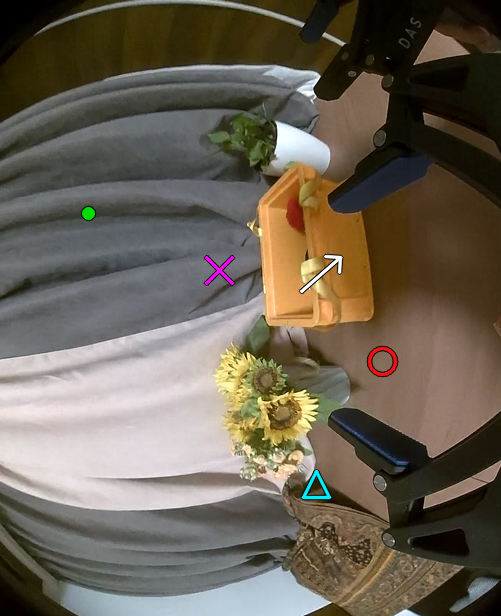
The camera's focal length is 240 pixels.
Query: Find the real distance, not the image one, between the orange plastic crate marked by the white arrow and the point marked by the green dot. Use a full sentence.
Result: Measured point to point, the orange plastic crate marked by the white arrow and the point marked by the green dot are 526 millimeters apart.
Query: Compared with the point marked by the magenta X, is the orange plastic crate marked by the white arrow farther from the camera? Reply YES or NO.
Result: NO.
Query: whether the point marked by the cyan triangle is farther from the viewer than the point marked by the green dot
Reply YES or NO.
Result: YES.
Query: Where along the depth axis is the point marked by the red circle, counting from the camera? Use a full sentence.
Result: Seen from the camera, the point marked by the red circle lies at a depth of 383 millimeters.
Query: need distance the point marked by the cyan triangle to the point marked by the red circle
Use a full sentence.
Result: The distance from the point marked by the cyan triangle to the point marked by the red circle is 466 millimeters.
